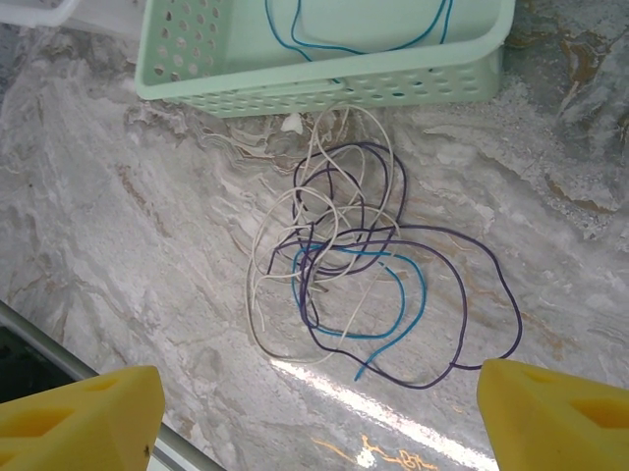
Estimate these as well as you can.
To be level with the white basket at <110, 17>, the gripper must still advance 32 centimetres.
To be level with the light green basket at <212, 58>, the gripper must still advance 31 centimetres.
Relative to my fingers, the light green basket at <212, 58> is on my left.
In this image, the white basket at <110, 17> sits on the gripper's left.
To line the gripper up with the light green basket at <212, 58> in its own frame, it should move 9 centimetres left and 7 centimetres up.
